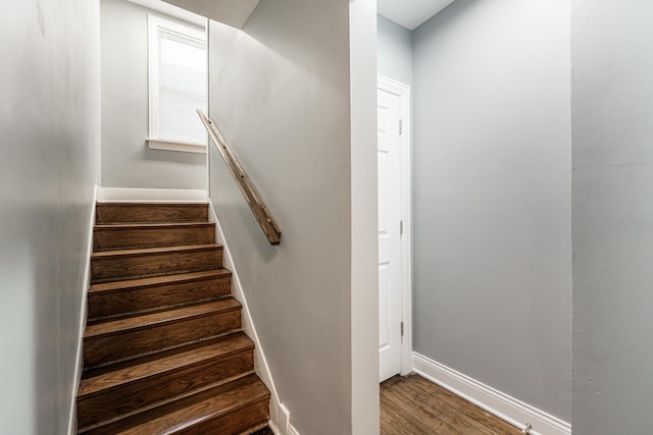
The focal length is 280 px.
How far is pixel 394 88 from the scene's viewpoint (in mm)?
2129

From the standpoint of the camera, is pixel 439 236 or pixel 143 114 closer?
pixel 439 236

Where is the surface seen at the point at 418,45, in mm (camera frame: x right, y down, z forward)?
(723, -1349, 2197)

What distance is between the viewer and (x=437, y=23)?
2.06m

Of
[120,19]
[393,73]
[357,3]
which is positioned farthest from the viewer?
[120,19]

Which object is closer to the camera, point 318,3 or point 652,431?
point 652,431

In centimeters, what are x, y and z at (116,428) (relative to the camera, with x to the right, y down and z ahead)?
(-104, 105, 139)

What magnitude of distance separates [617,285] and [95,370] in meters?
2.22

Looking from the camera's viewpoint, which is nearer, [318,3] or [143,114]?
[318,3]

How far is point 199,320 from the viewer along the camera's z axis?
1.87m

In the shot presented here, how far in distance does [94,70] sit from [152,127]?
910 millimetres

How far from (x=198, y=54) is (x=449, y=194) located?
3.44m

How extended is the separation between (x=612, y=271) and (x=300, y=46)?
1417 mm

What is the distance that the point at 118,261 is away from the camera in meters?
1.99

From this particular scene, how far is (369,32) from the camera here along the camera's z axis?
111 cm

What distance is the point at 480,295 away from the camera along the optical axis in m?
1.84

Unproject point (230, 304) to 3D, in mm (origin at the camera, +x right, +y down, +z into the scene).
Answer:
(-704, 633, 2051)

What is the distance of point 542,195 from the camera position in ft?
5.12

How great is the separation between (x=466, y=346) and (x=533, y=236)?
0.85 meters

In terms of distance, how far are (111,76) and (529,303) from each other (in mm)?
4277

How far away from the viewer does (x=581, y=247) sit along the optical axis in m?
0.67

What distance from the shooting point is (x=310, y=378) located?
1.34 m

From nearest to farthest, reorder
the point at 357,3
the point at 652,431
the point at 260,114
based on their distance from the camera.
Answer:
the point at 652,431
the point at 357,3
the point at 260,114
